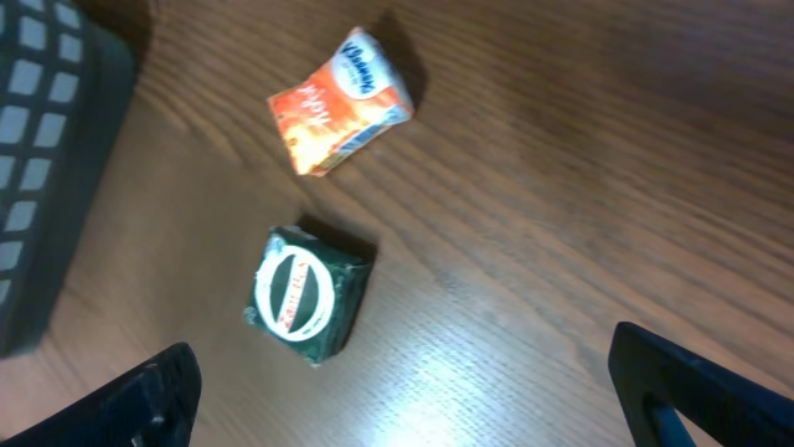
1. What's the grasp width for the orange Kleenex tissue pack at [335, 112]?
around 4.7 cm
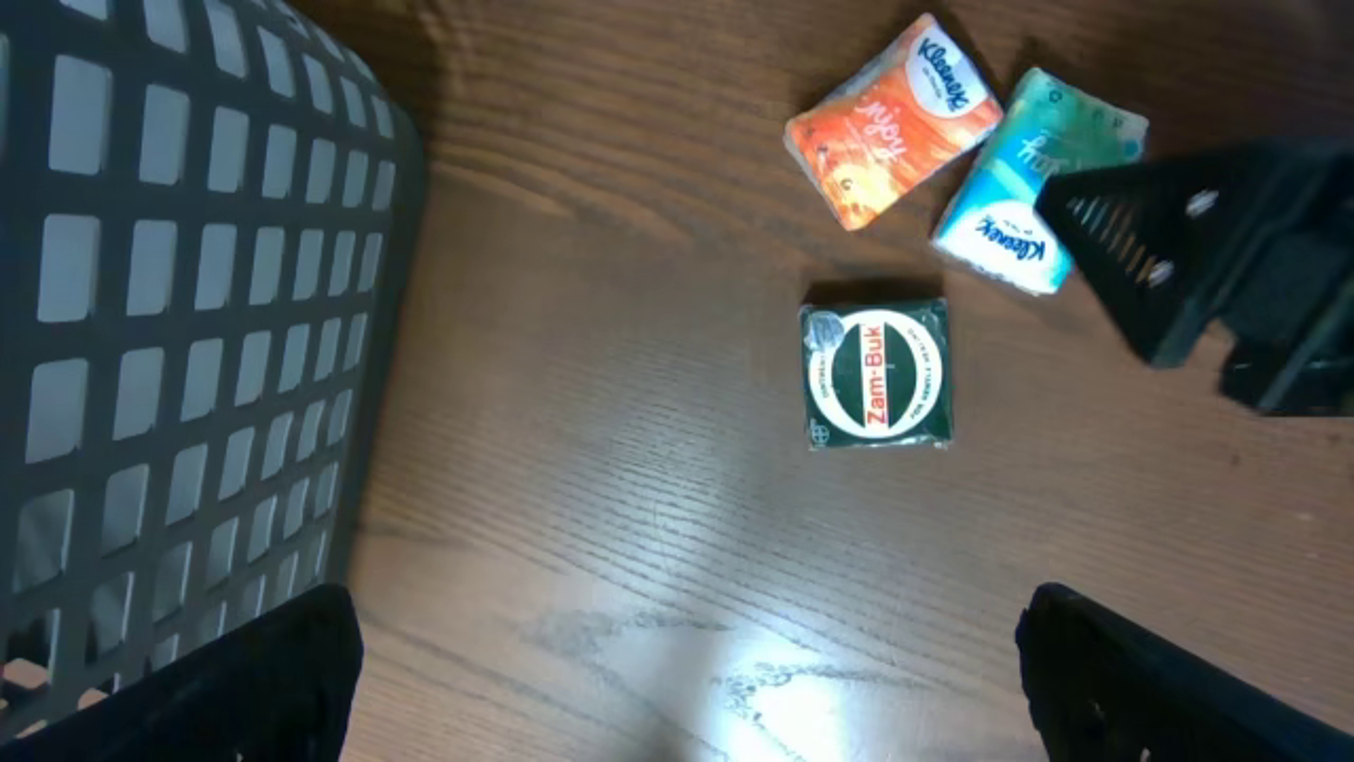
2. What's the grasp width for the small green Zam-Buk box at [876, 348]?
around 6.0 cm
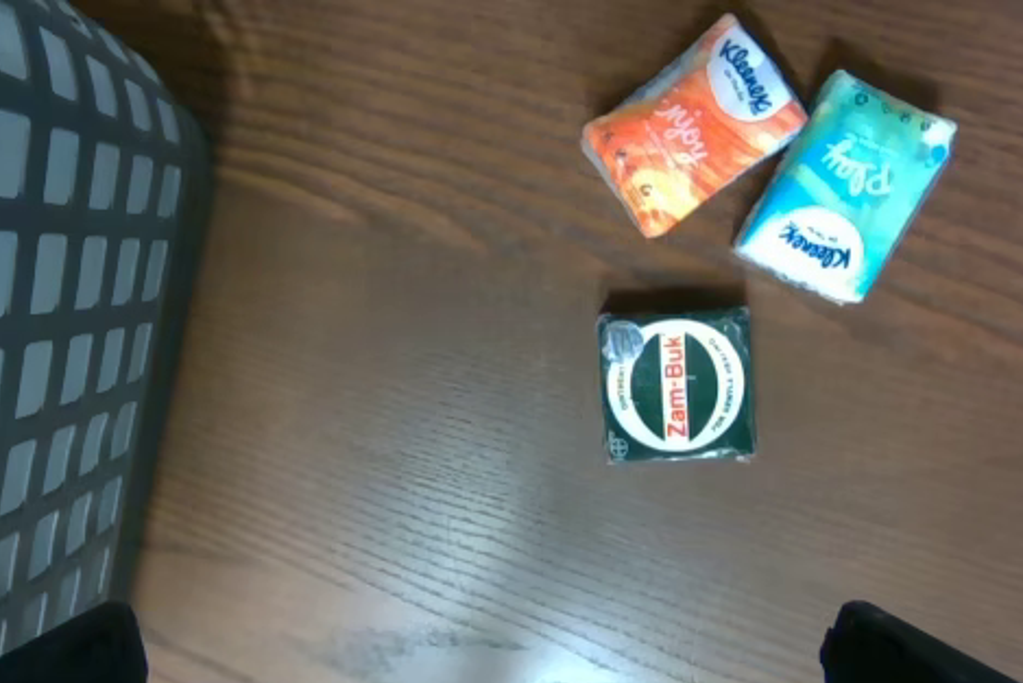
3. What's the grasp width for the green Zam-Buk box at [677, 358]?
around 6.0 cm
